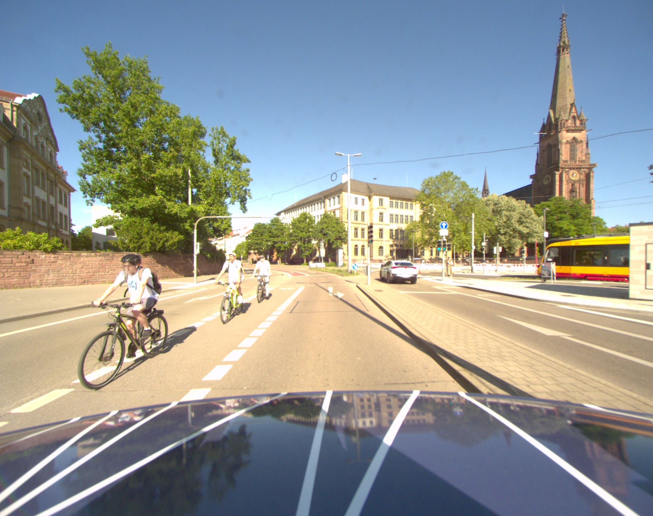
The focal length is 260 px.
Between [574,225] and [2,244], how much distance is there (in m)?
94.9

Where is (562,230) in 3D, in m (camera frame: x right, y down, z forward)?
(60.21, -6.94, 64.81)

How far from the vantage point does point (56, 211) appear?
40807mm

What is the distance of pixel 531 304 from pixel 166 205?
23735 mm

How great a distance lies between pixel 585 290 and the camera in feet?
42.2

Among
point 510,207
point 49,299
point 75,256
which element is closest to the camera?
point 49,299

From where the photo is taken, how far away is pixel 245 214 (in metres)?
26.2

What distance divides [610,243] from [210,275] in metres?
35.3

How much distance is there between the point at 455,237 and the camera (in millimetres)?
52020

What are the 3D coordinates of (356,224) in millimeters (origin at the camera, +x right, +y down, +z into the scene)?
(7897, -8682, 68123)

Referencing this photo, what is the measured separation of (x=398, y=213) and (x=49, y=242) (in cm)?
6957

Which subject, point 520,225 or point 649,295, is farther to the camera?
point 520,225

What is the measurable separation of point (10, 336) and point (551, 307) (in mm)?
16234

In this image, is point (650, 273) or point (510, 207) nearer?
point (650, 273)

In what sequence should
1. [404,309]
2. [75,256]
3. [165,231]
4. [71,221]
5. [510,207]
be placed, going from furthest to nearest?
[510,207] → [71,221] → [165,231] → [75,256] → [404,309]

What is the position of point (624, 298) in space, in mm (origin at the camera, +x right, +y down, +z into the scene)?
(12443, 1712, 10504)

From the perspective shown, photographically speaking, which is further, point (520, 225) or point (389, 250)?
point (389, 250)

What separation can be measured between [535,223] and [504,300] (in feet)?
187

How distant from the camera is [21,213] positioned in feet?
97.6

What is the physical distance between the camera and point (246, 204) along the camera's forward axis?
26646mm

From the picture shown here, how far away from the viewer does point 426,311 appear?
24.7 feet

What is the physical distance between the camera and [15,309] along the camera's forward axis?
9.57 metres

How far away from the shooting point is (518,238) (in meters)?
51.2
